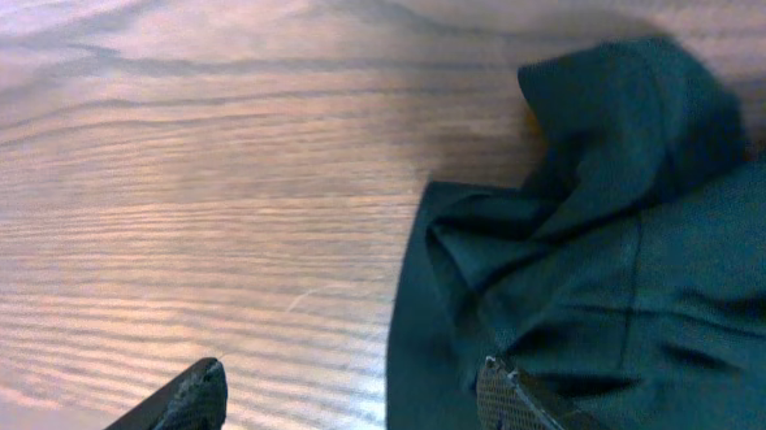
(1) Along the viewing direction, how far away is the black fabric at pixel [657, 317]? Roughly is fine.
Solution: 0.17 meters
(2) The gripper must shift which way to line up with the black fabric at pixel [657, 317], left or right?
Solution: Right
